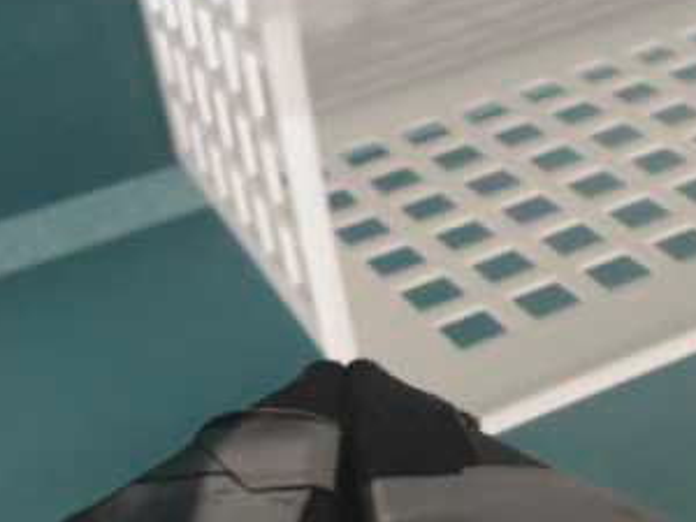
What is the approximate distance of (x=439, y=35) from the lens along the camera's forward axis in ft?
1.179

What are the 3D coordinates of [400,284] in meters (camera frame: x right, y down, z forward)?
(0.010, 0.005, 0.289)

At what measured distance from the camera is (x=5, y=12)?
0.323 metres

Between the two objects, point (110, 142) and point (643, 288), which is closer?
point (643, 288)

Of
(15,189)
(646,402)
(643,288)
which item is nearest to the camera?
(643,288)

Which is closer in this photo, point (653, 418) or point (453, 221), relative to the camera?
point (453, 221)

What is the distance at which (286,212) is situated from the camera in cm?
24.4

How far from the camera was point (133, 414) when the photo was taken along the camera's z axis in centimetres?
37.0

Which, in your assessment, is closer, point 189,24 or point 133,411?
point 189,24

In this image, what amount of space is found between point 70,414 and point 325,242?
0.152 m

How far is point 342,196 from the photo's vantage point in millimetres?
328

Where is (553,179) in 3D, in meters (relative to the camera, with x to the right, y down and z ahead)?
(0.043, -0.017, 0.313)

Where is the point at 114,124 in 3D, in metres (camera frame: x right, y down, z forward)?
(-0.053, -0.031, 0.341)

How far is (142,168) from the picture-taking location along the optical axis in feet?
1.141

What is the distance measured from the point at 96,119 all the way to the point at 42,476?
9.2 cm

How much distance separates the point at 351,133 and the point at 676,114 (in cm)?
7.4

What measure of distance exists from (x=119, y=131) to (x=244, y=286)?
0.053m

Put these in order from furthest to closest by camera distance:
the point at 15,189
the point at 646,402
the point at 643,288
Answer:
the point at 646,402 > the point at 15,189 > the point at 643,288

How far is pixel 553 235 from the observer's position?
295 millimetres

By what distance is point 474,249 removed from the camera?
295 millimetres

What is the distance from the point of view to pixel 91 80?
33.6 centimetres

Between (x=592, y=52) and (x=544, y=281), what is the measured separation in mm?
104

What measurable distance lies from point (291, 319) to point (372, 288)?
0.094 meters
